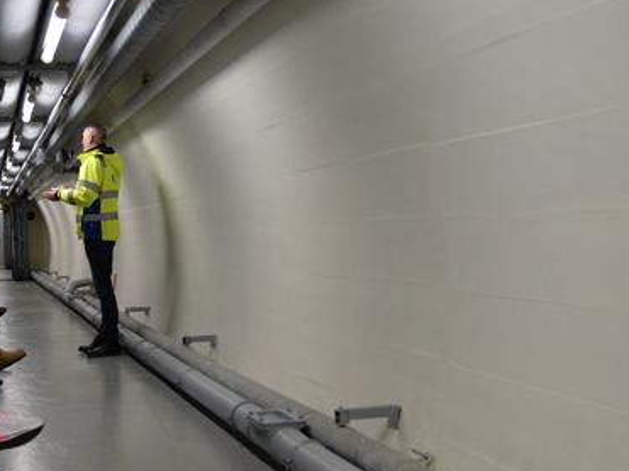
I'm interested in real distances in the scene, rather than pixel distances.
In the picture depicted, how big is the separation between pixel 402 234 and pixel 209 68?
203 centimetres

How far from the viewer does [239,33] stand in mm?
3570

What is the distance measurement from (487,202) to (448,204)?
0.57 feet

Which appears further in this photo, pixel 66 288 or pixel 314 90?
pixel 66 288

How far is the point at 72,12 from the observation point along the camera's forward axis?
461 cm

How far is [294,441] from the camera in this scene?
267 cm

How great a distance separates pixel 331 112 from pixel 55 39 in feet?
9.82

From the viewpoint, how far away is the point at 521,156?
2017 millimetres

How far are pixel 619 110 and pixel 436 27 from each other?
2.35 feet

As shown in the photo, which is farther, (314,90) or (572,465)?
(314,90)

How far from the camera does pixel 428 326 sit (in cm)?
245

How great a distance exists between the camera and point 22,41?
17.3 feet

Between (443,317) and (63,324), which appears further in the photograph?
(63,324)

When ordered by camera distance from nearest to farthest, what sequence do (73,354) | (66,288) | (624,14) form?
(624,14), (73,354), (66,288)

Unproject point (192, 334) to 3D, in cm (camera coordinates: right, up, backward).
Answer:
(-94, -75, -491)

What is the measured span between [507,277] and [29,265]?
13435mm

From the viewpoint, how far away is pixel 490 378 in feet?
7.14

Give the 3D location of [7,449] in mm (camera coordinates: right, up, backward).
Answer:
(-1392, -977, -2796)

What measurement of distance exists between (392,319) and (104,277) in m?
3.19

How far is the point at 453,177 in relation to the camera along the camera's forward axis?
2.26 m

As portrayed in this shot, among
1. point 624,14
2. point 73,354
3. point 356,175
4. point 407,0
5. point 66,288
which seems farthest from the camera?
point 66,288

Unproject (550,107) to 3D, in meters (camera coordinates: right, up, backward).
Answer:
(0.60, 0.34, -1.91)

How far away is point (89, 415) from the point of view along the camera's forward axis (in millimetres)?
3448
